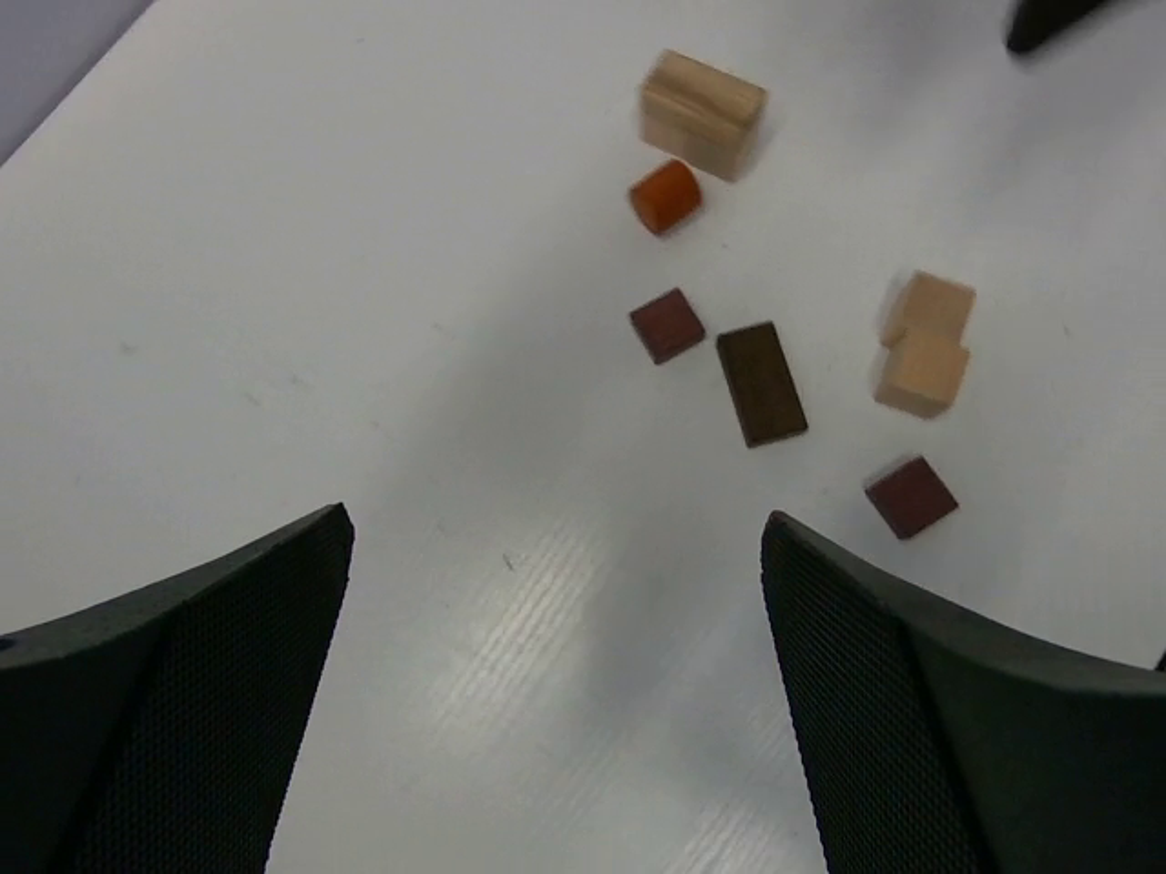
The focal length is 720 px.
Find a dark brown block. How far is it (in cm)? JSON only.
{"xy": [758, 377], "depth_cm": 35.1}
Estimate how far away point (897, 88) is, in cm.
38.3
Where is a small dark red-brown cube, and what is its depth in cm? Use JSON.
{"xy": [665, 323], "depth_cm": 36.4}
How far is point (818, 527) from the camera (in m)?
0.345
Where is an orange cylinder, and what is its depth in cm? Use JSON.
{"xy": [665, 195], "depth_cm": 36.8}
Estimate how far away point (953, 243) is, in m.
0.362
